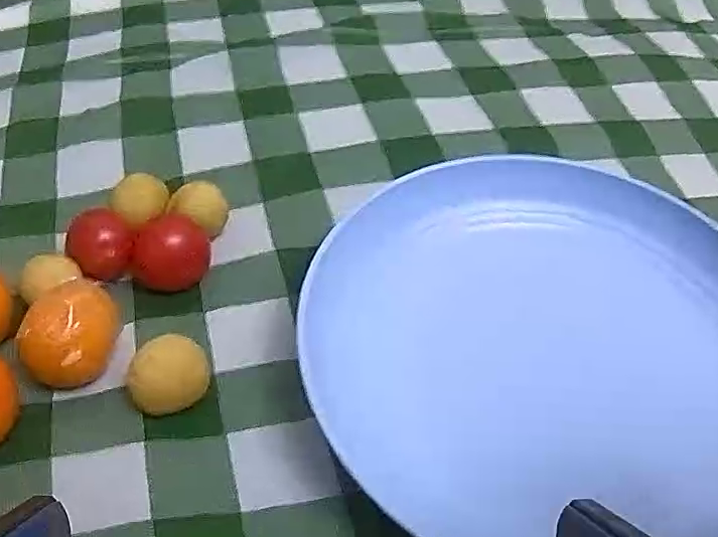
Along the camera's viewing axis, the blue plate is 0.285 m out.
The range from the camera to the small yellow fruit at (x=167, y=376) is 0.253 m.
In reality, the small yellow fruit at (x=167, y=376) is 0.030 m wide.
